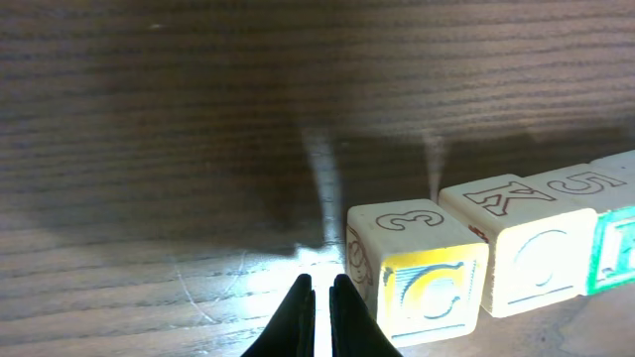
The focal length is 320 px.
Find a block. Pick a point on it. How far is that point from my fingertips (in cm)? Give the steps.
Where the fingertips would meet: pixel (315, 293), depth ~ 9.5 cm
Block: pixel (415, 254), depth ~ 8.0 cm
Ahead = object depth - fingertip depth = 8.0 - 9.5 = -1.5 cm
Right of the fingertips ~ 2.5 cm
Down from the fingertips ~ -1.5 cm
Total distance = sqrt(ahead**2 + right**2 + down**2) = sqrt((-1.5)**2 + 2.5**2 + (-1.5)**2) = 3.3 cm
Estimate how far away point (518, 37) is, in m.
0.098
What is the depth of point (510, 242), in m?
0.085
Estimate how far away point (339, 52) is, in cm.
9.0
